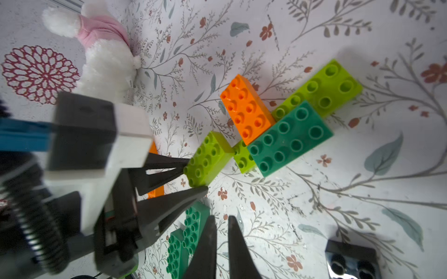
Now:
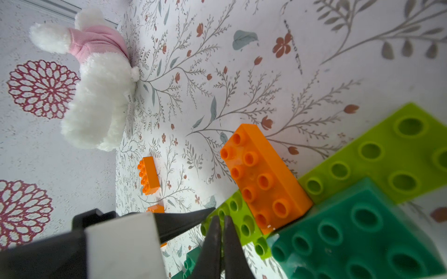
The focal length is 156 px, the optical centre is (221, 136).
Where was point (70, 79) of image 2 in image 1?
[66, 66]
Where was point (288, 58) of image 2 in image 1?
[270, 40]
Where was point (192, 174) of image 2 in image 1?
[192, 141]
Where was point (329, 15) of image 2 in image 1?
[296, 11]
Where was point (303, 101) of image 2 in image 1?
[279, 68]
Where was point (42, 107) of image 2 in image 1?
[35, 92]
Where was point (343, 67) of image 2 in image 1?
[304, 43]
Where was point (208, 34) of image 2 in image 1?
[210, 25]
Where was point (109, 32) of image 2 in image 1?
[114, 23]
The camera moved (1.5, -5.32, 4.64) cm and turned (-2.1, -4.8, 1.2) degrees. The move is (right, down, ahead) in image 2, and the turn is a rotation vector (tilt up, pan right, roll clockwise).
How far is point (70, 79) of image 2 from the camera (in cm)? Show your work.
Same point in image 1: (66, 66)
Lens distortion: small, but non-square pixels can throw off triangulation
Depth ≈ 53.3 cm
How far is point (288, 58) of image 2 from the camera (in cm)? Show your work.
Same point in image 1: (270, 40)
Lens distortion: small, but non-square pixels can throw off triangulation
Depth ≈ 12.6 cm
